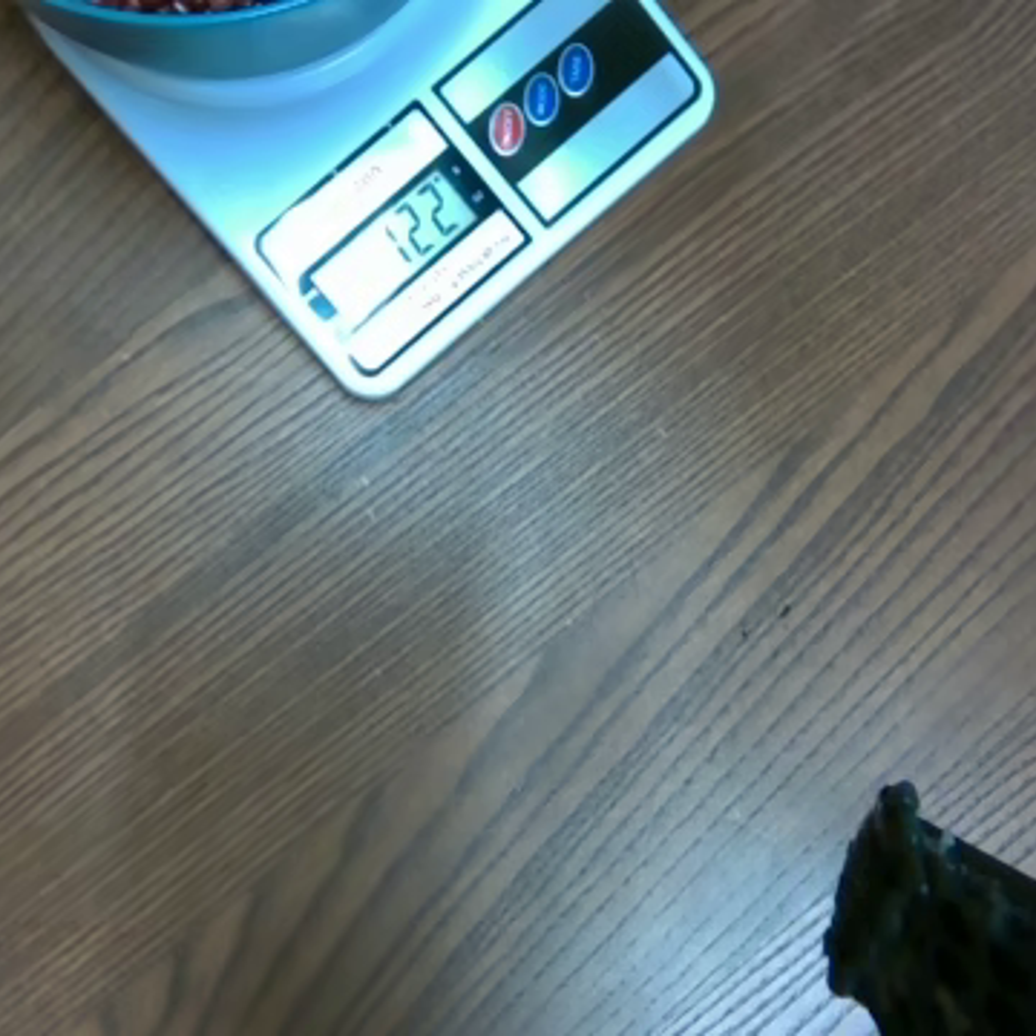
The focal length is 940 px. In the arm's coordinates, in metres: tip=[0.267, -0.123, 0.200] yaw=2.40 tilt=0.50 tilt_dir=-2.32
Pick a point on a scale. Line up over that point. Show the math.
Scale: at (392, 174)
Spot straight below the gripper: (406, 656)
Gap right in the picture: about -0.005 m
Gap up in the picture: about 0.149 m
Picture right, in the arm's axes = (cos(yaw), sin(yaw)) = (cos(2.40), sin(2.40)) = (-0.737, 0.675)
Picture up, in the arm's axes = (-sin(yaw), cos(yaw)) = (-0.675, -0.737)
Move = gap right * picture right + gap up * picture up = -0.005 * (-0.737, 0.675) + 0.149 * (-0.675, -0.737) = (-0.097, -0.113) m
Target = tip + move = (0.267, -0.123) + (-0.097, -0.113) = (0.170, -0.236) m
Distance to move = sqrt((-0.097)^2 + (-0.113)^2) = 0.149 m
Already lined up (within 0.02 m)? 0.149 >= 0.02, so no
